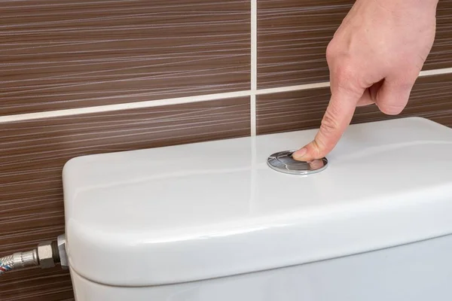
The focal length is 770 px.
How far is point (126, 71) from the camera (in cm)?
67.1
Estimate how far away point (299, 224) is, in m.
0.56
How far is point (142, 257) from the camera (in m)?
0.54
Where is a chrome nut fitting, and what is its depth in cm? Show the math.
Pixel: (62, 251)
Opposite edges: (60, 235), (64, 269)
Apparent span = √((64 − 60)² + (269 − 235)²) = 34 px
Physical span ≈ 2.8 cm
Depth = focal length × physical span ÷ apparent span = 770 × 2.8 ÷ 34 = 63.4 cm
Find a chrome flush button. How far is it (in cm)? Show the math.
Pixel: (294, 165)
Opposite edges: (267, 160), (325, 168)
Apparent span = √((325 − 267)² + (168 − 160)²) = 59 px
Physical span ≈ 4.9 cm
Depth = focal length × physical span ÷ apparent span = 770 × 4.9 ÷ 59 = 63.9 cm
